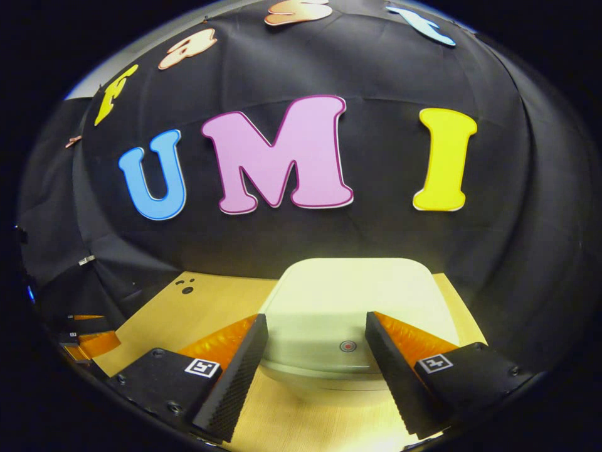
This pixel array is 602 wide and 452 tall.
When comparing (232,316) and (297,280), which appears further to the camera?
(232,316)

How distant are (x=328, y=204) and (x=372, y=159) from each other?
0.158m

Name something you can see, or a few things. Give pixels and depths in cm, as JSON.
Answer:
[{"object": "closed lid", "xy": [350, 295], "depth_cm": 20.7}, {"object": "small red button", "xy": [348, 346], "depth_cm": 13.7}]

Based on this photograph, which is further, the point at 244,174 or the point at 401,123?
the point at 244,174

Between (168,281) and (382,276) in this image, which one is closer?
(382,276)

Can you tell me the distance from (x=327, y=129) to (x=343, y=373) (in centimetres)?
45.5

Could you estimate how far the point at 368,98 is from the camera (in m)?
0.333

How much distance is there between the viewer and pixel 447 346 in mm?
70

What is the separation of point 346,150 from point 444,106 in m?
0.280

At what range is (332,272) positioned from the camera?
261 mm

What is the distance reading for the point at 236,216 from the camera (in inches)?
21.09

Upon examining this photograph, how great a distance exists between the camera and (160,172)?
0.478m

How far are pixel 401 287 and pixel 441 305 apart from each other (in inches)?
2.22

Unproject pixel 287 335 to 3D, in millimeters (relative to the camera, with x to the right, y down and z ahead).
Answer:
(-14, 112, 158)

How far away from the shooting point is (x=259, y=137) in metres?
0.412

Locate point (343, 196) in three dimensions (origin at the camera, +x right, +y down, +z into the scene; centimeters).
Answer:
(9.7, -7.8, 45.4)

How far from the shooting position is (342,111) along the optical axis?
358 millimetres

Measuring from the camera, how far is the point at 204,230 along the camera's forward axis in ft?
1.919
